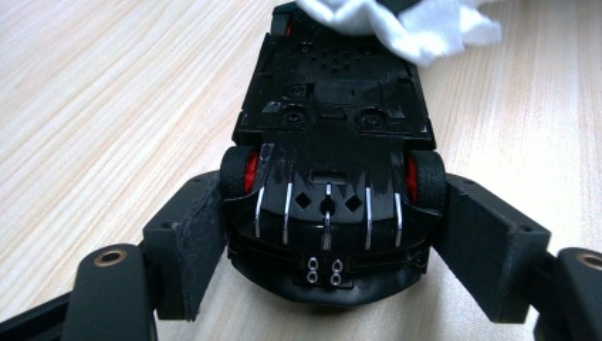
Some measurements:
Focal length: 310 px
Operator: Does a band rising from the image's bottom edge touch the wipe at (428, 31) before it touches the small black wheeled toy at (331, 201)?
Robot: No
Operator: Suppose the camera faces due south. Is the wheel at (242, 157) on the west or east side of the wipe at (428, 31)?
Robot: East
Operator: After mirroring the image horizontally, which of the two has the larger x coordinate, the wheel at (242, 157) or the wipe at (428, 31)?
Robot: The wheel
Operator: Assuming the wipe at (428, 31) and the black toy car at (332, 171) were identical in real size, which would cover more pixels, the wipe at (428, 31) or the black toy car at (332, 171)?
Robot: The black toy car
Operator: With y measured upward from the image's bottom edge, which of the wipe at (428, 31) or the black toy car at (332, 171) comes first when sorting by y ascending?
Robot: The black toy car
